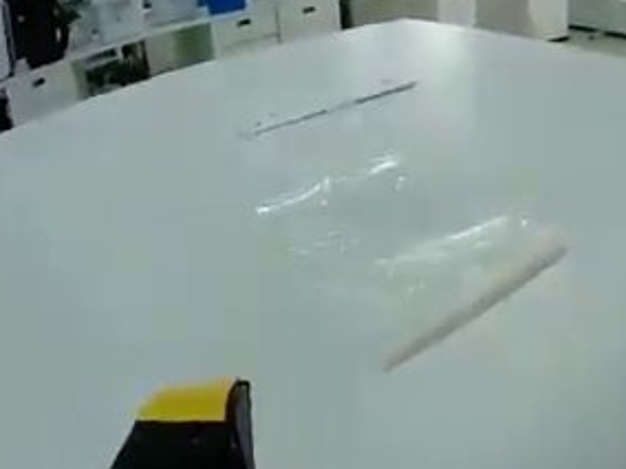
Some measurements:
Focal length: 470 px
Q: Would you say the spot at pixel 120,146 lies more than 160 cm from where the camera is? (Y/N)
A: N
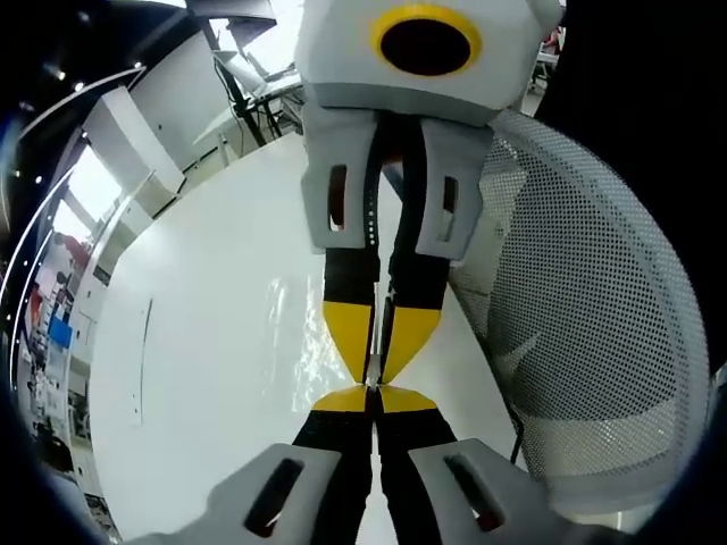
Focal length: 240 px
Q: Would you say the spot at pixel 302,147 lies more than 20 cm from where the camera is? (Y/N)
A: Y
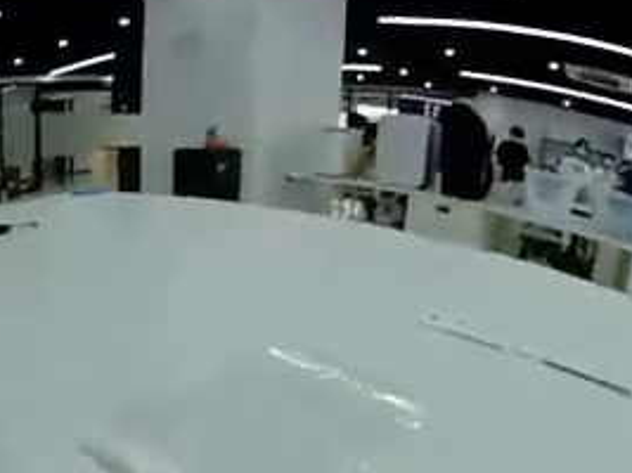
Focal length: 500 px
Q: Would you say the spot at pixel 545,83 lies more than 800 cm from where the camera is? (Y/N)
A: N
